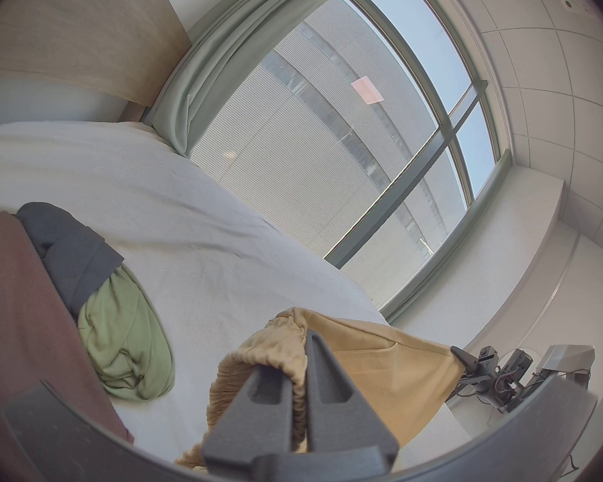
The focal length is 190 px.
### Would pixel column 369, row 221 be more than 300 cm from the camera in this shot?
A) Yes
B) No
B) No

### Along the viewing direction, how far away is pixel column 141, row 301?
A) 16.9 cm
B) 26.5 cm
A) 16.9 cm

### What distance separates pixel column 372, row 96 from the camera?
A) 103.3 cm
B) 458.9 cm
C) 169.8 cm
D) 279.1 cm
A) 103.3 cm

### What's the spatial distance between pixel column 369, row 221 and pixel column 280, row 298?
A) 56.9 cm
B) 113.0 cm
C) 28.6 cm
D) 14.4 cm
B) 113.0 cm

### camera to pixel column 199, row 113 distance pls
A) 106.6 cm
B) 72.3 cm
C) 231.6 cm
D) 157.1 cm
B) 72.3 cm

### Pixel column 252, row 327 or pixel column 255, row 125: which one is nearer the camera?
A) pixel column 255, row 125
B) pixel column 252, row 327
B) pixel column 252, row 327

